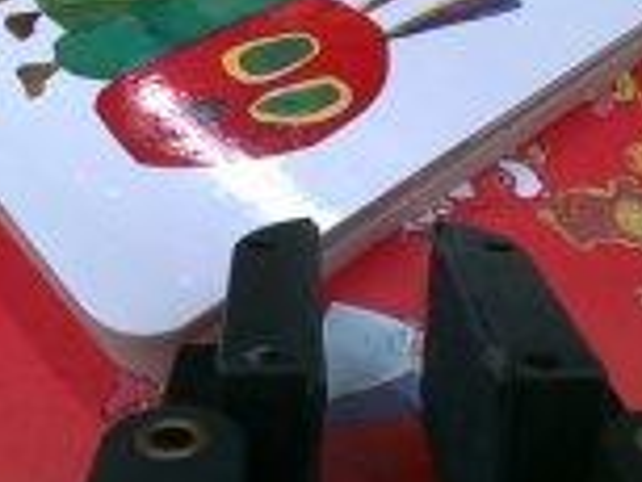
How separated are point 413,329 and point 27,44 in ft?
0.22

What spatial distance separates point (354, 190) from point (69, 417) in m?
0.04

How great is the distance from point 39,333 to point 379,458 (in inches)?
1.82

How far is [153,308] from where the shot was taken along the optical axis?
94 mm

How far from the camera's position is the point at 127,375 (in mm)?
102

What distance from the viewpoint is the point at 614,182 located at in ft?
0.45

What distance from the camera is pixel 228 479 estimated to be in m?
0.06

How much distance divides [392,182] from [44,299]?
49mm

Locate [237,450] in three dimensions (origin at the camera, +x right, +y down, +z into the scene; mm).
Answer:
(-6, 15, 65)

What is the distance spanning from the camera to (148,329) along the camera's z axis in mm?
93

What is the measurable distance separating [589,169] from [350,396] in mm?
53

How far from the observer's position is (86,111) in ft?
0.38

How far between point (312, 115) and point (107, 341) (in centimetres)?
3.9

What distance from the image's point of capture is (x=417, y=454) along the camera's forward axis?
0.11m

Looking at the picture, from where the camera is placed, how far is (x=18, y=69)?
12.3 centimetres

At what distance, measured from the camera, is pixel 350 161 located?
0.11 metres

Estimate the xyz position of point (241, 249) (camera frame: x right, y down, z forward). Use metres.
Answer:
(-0.008, 0.001, 0.088)

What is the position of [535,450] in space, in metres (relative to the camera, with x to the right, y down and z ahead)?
(0.016, 0.016, 0.070)
